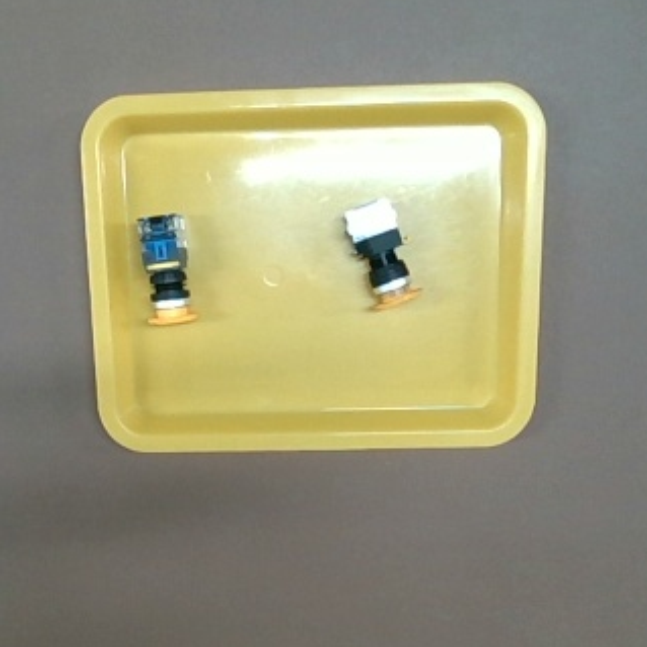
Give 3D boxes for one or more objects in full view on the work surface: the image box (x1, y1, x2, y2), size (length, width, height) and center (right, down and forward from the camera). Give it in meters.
1. yellow tray: [81, 83, 546, 452], [0.329, 0.263, 0.024], [-0.008, -0.036, 0.598] m

